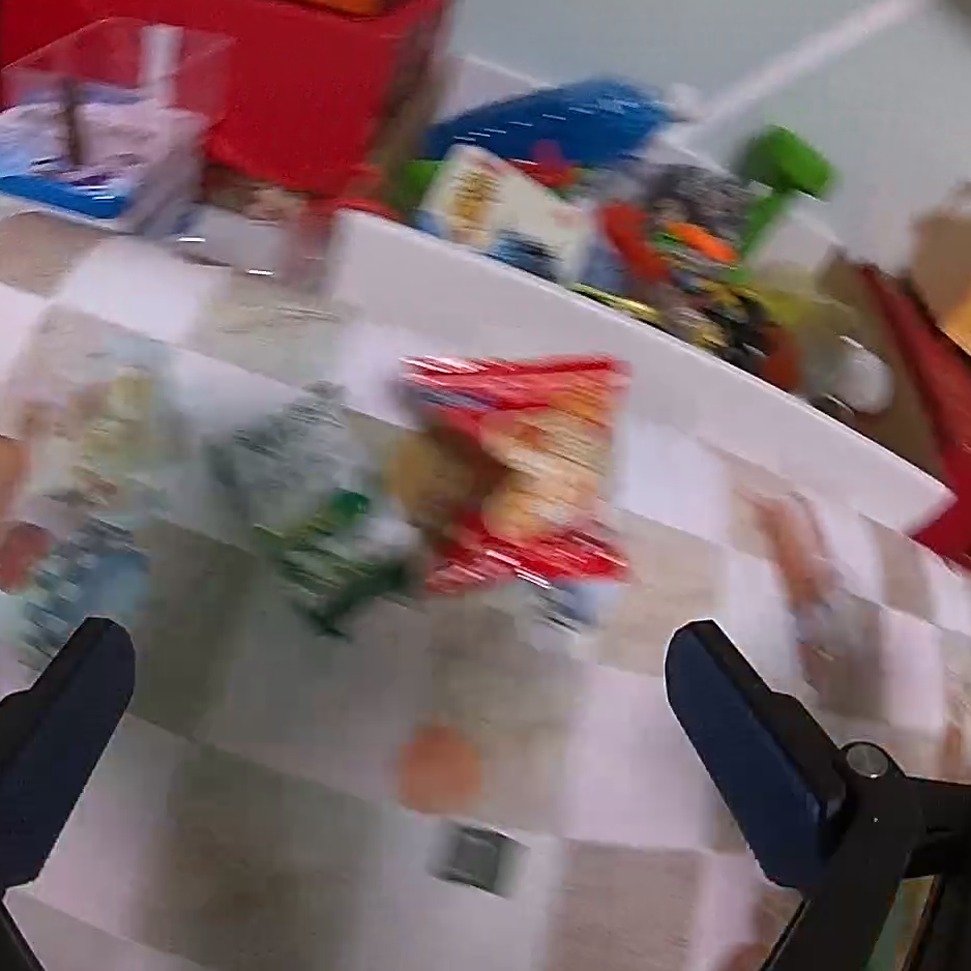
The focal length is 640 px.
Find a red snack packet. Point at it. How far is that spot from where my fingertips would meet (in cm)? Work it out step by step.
Where the fingertips would meet: pixel (394, 610), depth ≈ 13.1 cm
Red snack packet: pixel (539, 417), depth ≈ 20.1 cm
Ahead = object depth - fingertip depth = 20.1 - 13.1 = 7.0 cm
Right of the fingertips ≈ 4.6 cm
Down from the fingertips ≈ -4.3 cm
Distance = sqrt(ahead^2 + right^2 + down^2) = sqrt(7.0^2 + 4.6^2 + (-4.3)^2) = 9.4 cm
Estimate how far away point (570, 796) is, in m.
0.186
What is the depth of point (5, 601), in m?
0.174
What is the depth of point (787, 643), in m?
0.239
